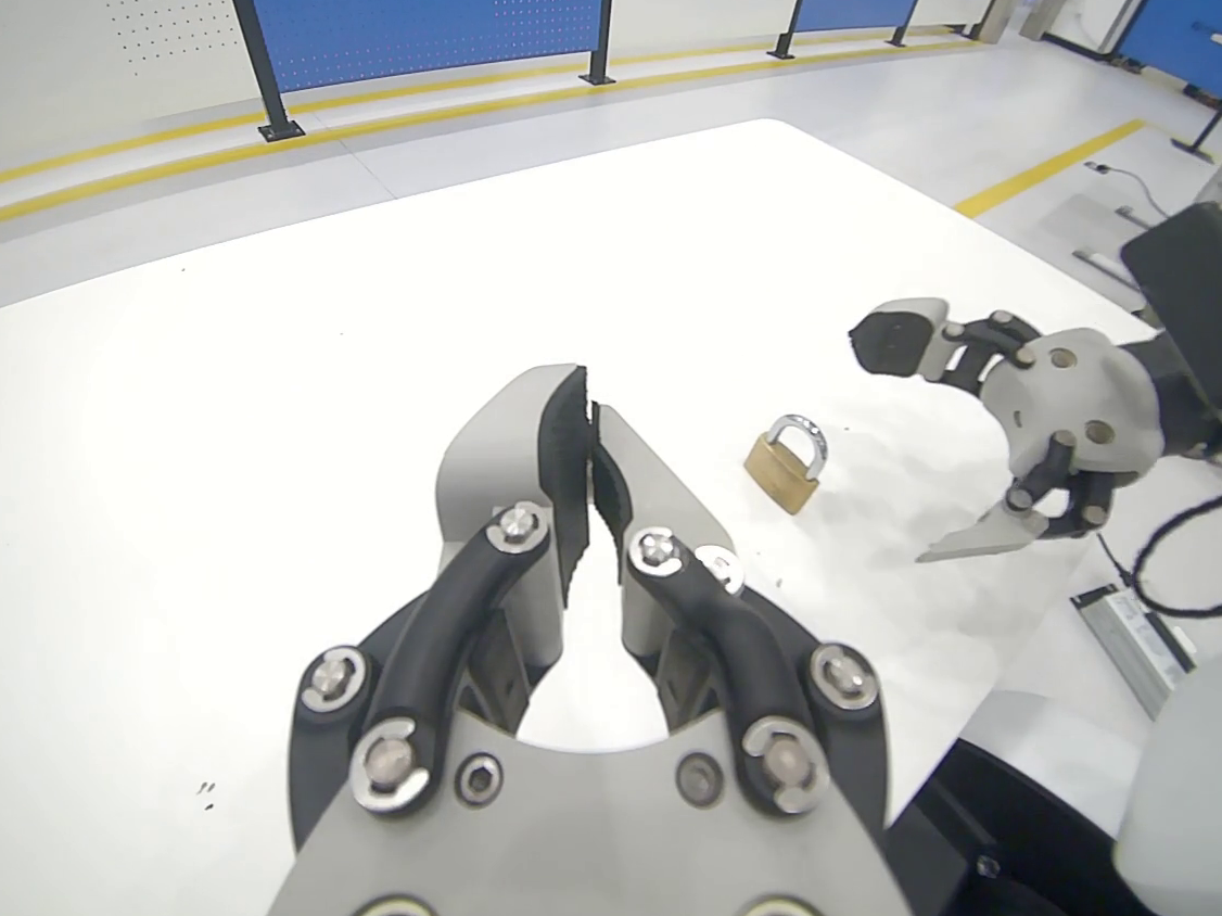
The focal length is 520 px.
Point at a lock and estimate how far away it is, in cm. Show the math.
Location: (785, 463)
Edge pixels: (762, 434), (818, 484)
Size in the image = √((818 − 762)² + (484 − 434)²) = 75 px
Real size ≈ 4.3 cm
Depth = focal length × real size / size in the image = 520 × 4.3 / 75 = 29.8 cm
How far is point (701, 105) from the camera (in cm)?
240.1
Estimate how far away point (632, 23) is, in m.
2.46
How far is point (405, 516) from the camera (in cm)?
29.8
